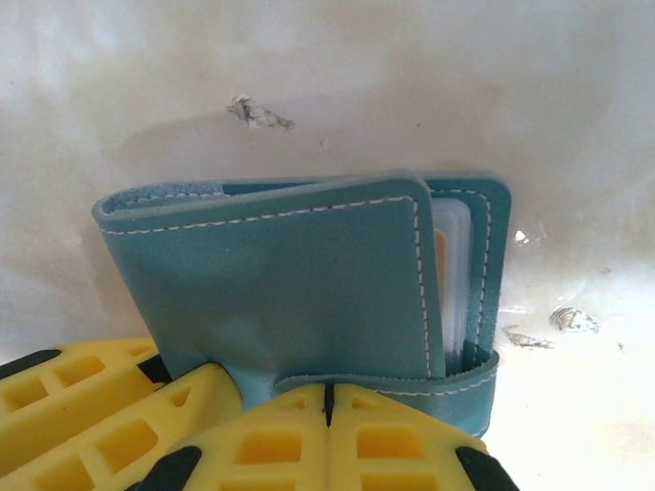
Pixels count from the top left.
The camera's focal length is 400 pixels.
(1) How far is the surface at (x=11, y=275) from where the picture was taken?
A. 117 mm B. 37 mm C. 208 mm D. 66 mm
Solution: A. 117 mm
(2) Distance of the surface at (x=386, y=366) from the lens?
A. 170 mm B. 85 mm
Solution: B. 85 mm
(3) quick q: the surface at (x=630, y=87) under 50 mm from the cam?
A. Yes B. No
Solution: B. No
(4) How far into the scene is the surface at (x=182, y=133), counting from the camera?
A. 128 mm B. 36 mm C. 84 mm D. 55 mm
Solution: C. 84 mm
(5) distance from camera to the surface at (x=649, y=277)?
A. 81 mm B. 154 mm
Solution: A. 81 mm
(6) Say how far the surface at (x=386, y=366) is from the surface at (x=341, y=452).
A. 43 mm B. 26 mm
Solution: B. 26 mm
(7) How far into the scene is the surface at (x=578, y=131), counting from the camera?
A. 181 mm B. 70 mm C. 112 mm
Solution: B. 70 mm
